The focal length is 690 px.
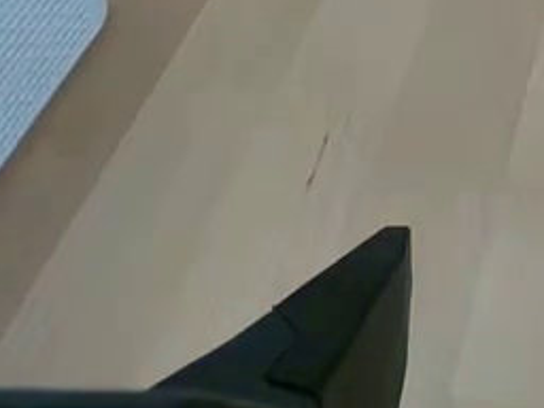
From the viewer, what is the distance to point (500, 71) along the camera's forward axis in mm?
251

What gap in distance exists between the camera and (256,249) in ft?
0.78

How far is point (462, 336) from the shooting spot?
8.22 inches

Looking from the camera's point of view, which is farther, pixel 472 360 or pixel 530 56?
pixel 530 56

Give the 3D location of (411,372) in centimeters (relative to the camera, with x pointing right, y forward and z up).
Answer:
(4.2, 20.7, -5.1)

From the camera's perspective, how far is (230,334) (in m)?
0.22

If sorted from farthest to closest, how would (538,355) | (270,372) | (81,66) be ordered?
1. (81,66)
2. (538,355)
3. (270,372)

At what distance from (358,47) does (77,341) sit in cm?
14.2

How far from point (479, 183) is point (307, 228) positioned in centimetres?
6.1

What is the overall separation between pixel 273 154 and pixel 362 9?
76 millimetres

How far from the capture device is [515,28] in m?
0.26

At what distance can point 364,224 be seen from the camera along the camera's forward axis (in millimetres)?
233

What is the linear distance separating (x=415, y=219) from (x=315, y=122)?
0.06 m

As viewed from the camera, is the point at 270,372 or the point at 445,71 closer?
the point at 270,372

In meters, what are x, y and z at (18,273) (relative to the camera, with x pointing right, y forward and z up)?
(-0.079, 0.250, -0.022)

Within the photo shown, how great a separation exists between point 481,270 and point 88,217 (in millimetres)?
135

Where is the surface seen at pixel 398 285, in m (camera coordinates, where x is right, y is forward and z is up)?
(0.016, 0.089, -0.011)

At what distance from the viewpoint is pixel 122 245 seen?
24.8 cm

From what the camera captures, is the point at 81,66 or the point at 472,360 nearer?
the point at 472,360

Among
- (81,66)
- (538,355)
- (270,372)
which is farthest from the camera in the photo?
(81,66)

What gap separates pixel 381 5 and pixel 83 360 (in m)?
0.17

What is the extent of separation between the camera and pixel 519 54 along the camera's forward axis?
0.25 m

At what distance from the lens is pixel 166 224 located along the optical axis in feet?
0.81
